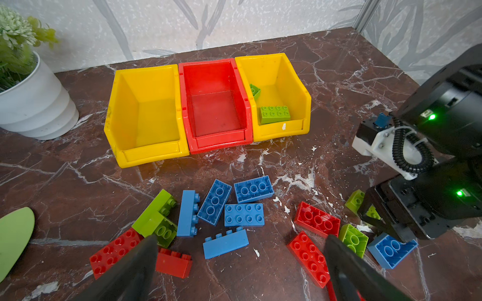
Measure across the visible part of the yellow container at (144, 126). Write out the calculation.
Actual size ≈ 18.5 cm
Opposite edges: (136, 68), (149, 162)
Size in the image = √((149 - 136)² + (162 - 68)²) = 95 px
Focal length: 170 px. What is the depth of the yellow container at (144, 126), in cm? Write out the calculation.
Depth = focal length · actual size / size in the image = 170 · 18.5 / 95 = 33.1 cm
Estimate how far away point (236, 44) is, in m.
0.539
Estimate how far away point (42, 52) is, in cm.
41.8
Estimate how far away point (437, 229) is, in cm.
18.6
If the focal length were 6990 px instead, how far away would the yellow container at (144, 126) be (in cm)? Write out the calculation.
Depth = focal length · actual size / size in the image = 6990 · 18.5 / 95 = 1361.2 cm
